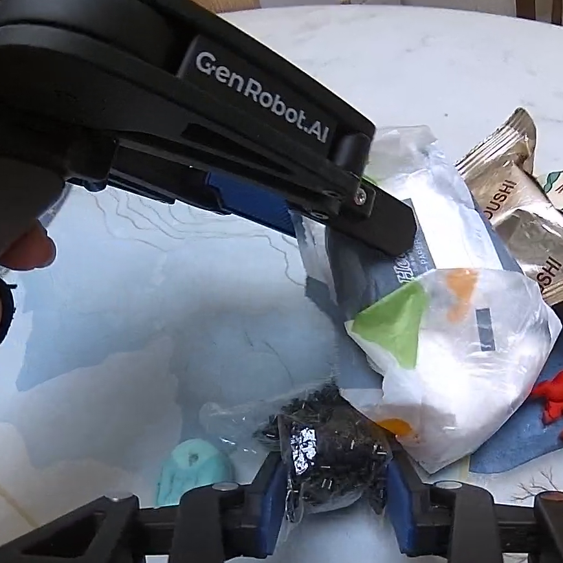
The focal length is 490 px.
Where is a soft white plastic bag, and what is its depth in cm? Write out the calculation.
Position in the image: (453, 332)
Opposite edges: (338, 352), (499, 239)
Apparent size = √((499 − 338)² + (352 − 239)²) = 197 px
Physical size ≈ 6.5 cm
Depth = focal length × physical size ÷ apparent size = 490 × 6.5 ÷ 197 = 16.2 cm
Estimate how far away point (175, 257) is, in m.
0.27
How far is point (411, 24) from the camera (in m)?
0.42
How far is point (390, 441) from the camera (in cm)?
14.4
